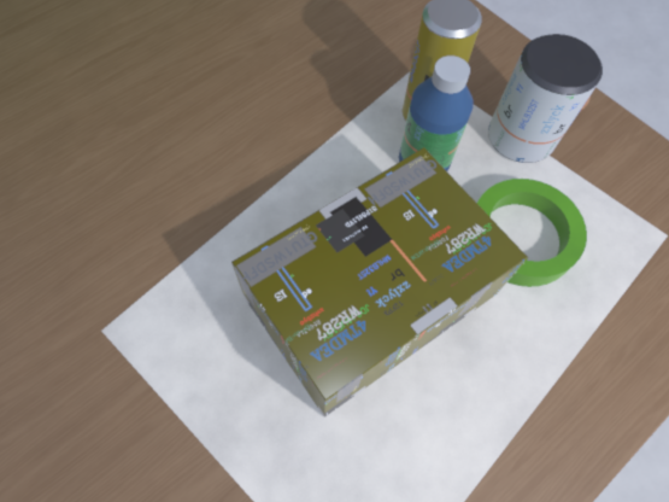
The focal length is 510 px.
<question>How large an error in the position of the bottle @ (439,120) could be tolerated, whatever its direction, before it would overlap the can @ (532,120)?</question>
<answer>about 0.05 metres</answer>
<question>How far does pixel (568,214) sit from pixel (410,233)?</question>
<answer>about 0.19 metres</answer>
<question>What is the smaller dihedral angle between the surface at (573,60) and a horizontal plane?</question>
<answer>about 0°</answer>
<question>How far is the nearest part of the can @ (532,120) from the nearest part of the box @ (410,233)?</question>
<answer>about 0.11 metres</answer>
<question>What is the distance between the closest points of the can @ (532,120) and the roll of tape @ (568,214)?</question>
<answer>about 0.03 metres</answer>
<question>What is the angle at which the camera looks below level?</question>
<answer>about 64°</answer>
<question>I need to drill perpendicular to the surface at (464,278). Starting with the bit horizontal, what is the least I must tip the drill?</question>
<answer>about 90°</answer>
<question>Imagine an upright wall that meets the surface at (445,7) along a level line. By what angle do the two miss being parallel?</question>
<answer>about 90°</answer>
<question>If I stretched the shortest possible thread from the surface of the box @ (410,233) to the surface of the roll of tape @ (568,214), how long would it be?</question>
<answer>about 0.01 metres</answer>
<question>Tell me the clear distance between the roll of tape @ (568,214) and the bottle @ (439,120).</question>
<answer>about 0.05 metres</answer>
